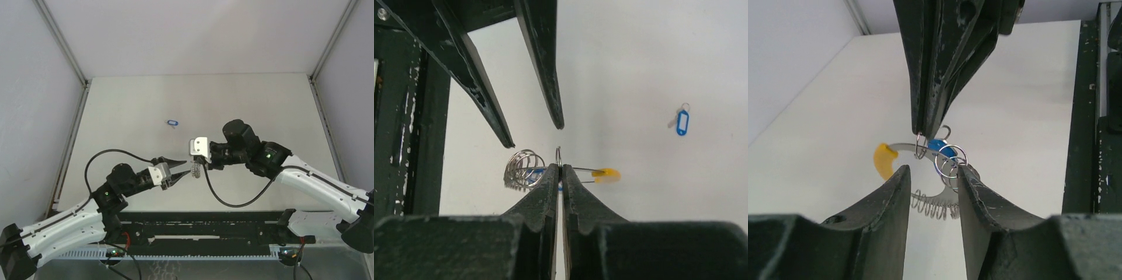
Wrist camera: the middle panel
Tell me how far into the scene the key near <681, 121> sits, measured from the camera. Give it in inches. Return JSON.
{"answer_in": 18.1}
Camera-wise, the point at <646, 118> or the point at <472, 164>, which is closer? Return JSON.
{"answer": "point at <472, 164>"}
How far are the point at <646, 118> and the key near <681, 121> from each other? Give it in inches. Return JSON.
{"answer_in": 2.9}
